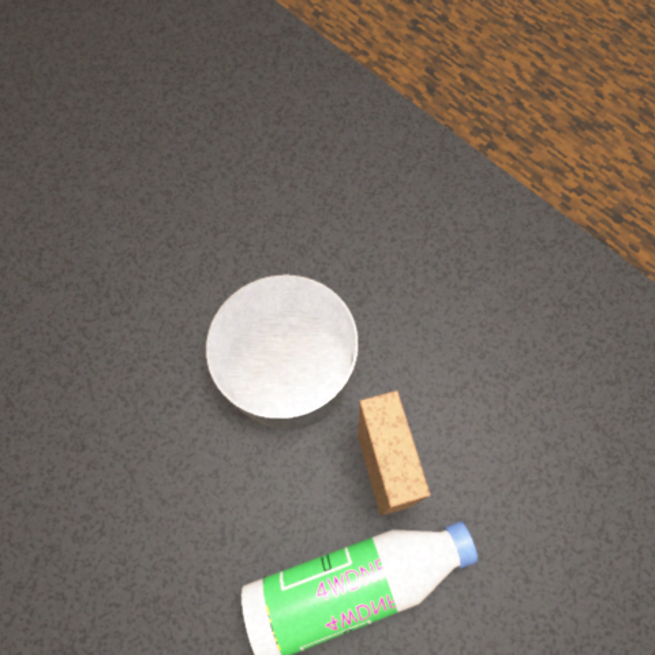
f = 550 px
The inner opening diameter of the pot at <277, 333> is 0.114 m.
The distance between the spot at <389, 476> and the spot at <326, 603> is 0.115 m.
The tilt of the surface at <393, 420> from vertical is 90°.
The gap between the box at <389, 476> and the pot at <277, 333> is 0.026 m.
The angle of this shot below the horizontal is 69°.
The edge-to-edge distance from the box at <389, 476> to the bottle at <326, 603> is 0.012 m.
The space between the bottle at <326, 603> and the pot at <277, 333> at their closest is 0.098 m.
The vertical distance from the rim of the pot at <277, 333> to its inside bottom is 0.061 m.
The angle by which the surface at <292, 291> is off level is 88°.
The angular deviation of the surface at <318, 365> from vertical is 90°.
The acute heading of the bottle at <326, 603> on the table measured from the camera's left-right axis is 18°.
